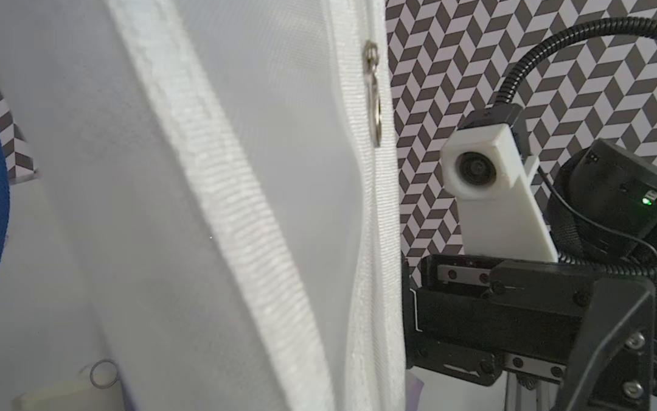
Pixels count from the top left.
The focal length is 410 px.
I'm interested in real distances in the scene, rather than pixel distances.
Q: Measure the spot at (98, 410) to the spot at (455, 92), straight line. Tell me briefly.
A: Roughly 58.1 centimetres.
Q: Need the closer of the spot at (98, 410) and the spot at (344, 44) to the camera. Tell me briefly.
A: The spot at (344, 44), I think.
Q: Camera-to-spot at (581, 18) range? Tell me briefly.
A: 54.1 centimetres from the camera.
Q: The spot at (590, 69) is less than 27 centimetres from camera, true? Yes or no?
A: No.
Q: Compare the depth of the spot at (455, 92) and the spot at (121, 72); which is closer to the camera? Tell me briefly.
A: The nearer one is the spot at (121, 72).
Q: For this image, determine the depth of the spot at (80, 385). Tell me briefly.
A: Approximately 36.1 centimetres.
